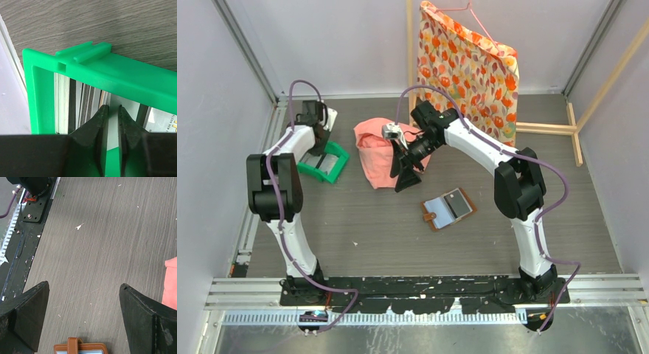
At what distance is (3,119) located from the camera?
12.84 inches

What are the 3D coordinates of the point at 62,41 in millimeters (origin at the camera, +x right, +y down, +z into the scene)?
(-30, -57, 200)

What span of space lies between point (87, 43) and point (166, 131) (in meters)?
0.118

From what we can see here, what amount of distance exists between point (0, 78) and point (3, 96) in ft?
0.107

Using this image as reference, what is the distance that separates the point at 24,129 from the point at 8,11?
232 mm

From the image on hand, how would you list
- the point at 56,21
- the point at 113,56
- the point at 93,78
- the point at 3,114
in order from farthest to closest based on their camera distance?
the point at 3,114, the point at 56,21, the point at 113,56, the point at 93,78

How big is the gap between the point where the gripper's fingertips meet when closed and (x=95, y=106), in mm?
23

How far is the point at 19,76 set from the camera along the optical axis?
0.315 m

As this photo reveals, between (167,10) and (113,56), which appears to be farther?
(113,56)

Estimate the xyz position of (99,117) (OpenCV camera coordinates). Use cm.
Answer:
(0.8, 2.0, 11.0)

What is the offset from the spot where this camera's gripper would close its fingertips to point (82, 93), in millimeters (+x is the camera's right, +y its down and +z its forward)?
(-27, -14, 11)

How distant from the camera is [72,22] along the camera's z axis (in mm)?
183

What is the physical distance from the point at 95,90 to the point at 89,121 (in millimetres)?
57

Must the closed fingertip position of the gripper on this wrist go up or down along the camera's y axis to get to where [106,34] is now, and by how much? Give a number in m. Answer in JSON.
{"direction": "up", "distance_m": 0.076}

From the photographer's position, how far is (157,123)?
154 millimetres

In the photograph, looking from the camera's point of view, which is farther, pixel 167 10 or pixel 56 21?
pixel 56 21

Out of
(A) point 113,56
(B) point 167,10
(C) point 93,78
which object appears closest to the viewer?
(C) point 93,78

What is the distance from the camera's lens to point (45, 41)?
21.4cm

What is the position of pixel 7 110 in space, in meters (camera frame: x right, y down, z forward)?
(-0.152, 0.041, 0.333)

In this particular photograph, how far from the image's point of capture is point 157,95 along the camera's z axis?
8.7 cm

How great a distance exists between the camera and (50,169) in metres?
0.031

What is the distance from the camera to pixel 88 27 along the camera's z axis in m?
0.175

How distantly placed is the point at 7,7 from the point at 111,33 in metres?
0.146

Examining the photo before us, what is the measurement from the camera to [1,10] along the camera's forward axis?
0.755ft

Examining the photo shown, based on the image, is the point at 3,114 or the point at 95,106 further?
the point at 3,114

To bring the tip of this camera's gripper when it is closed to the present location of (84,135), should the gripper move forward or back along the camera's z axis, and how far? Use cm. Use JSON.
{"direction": "back", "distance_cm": 6.9}

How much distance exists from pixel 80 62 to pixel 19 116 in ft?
0.920
